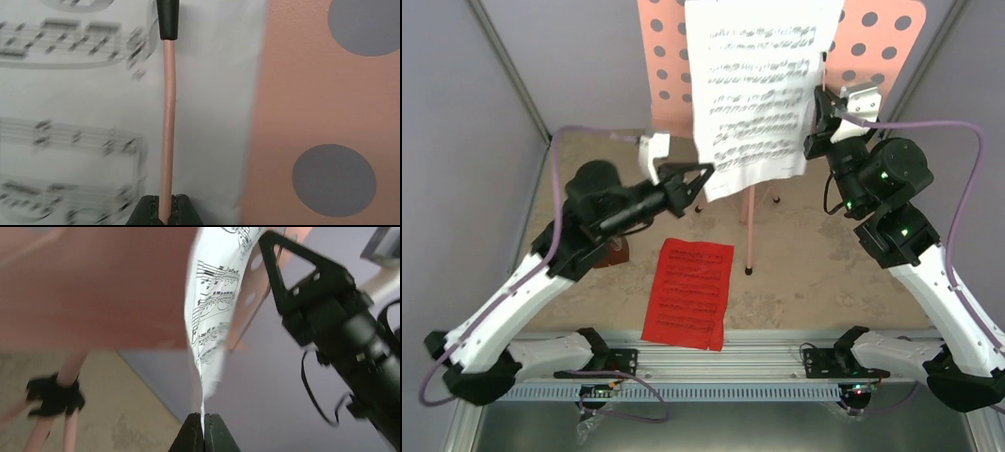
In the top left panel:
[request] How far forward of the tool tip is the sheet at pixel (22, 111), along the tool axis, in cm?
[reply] Approx. 1.6 centimetres.
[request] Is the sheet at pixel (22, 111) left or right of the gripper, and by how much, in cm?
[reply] Around 4.4 centimetres to the left.
